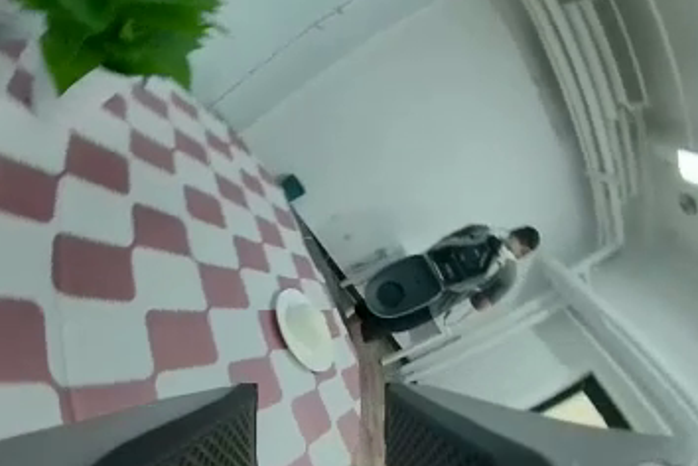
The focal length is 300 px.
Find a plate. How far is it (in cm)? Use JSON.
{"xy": [304, 330], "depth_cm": 51.6}
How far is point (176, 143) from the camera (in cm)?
47.9
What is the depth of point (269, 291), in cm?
49.7
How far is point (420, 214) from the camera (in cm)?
287.8
